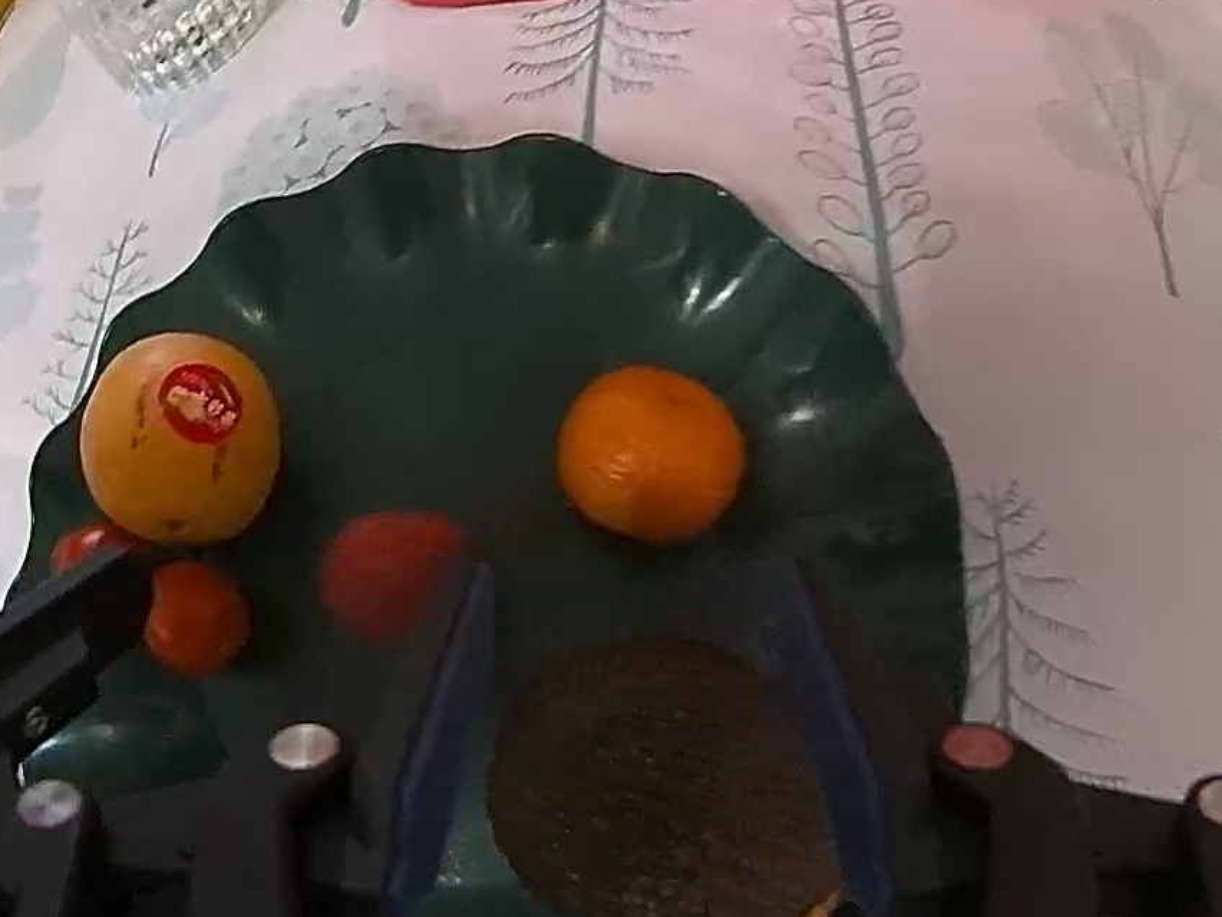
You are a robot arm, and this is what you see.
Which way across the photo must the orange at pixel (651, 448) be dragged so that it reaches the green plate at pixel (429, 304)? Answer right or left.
Left.

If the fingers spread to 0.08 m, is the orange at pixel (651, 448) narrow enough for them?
Yep.

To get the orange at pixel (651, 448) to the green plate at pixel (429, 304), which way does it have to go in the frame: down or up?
Up.

